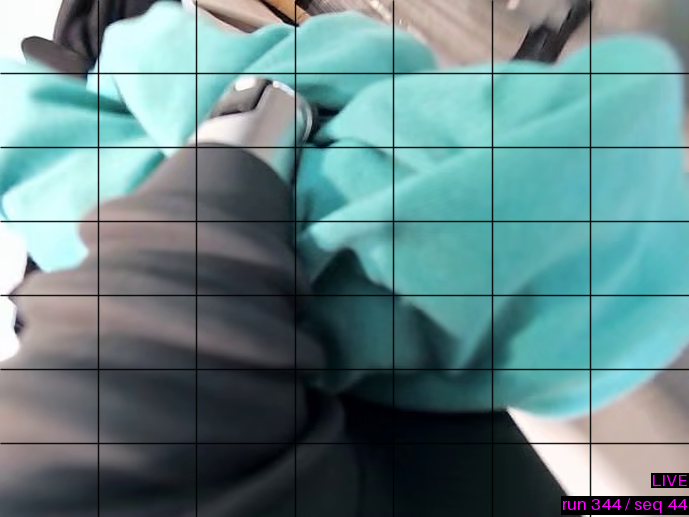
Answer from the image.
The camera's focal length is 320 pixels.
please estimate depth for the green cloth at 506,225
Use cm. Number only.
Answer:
9.3
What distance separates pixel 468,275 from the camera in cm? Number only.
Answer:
9.3
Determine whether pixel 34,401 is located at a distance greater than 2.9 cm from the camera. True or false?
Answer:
true
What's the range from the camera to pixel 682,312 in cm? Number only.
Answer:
10.0
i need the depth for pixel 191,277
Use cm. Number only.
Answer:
7.8
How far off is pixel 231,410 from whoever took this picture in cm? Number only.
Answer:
7.0
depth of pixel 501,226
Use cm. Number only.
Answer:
9.3
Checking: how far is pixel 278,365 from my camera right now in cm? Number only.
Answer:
7.8
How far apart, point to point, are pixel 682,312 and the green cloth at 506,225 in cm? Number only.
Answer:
6.5
